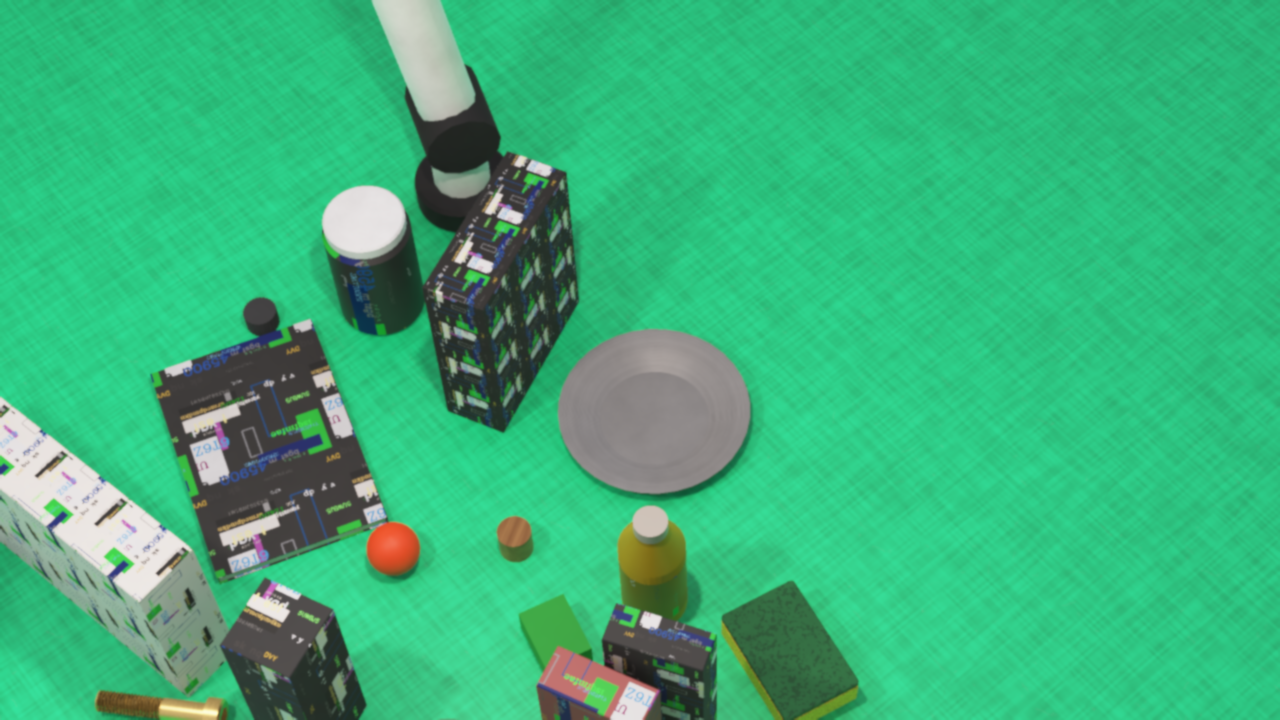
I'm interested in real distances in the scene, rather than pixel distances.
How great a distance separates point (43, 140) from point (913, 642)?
105.5 centimetres

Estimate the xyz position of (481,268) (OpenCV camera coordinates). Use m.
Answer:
(-0.140, -0.081, 1.858)

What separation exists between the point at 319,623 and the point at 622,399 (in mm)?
444

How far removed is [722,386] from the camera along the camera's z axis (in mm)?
2019

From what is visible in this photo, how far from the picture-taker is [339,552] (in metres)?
1.949

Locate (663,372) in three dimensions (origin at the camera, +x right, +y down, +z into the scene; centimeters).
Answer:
(2.3, 1.2, 203.9)

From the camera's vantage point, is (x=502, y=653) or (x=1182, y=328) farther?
(x=1182, y=328)

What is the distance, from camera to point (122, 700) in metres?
1.851

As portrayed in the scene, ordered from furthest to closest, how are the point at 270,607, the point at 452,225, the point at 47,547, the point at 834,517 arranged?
the point at 452,225, the point at 834,517, the point at 47,547, the point at 270,607

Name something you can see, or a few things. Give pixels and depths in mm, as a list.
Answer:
- box (503, 291): 1867 mm
- bolt (161, 707): 1844 mm

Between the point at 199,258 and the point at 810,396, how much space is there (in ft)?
2.082

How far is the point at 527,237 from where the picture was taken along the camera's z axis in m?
1.877

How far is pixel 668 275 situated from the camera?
2106 mm

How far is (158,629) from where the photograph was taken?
1.762 meters

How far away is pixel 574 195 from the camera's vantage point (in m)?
2.163

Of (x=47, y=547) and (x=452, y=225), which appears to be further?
(x=452, y=225)

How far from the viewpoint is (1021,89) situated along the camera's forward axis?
7.285 feet

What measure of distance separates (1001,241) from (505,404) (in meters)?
0.531
